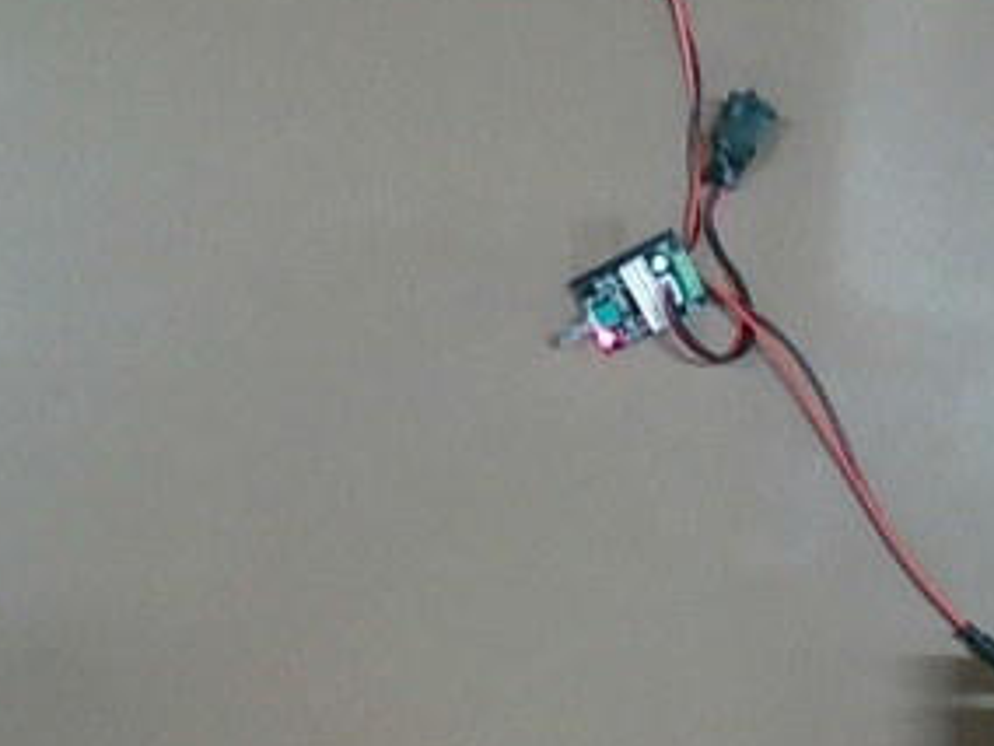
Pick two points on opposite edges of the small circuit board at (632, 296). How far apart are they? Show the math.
Physical size ≈ 6.3 cm
Endpoints: (560, 333), (694, 266)
Size in the image = √((694 - 560)² + (333 - 266)²) = 150 px
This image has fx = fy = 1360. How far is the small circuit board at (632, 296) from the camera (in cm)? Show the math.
Distance from the camera = focal length · physical size / size in the image = 1360 · 6.3 / 150 = 57.1 cm
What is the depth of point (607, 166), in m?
0.575
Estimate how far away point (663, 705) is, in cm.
59.8
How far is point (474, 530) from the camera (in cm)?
58.9
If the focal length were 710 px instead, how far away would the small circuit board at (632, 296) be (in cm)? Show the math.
Distance from the camera = focal length · physical size / size in the image = 710 · 6.3 / 150 = 29.8 cm
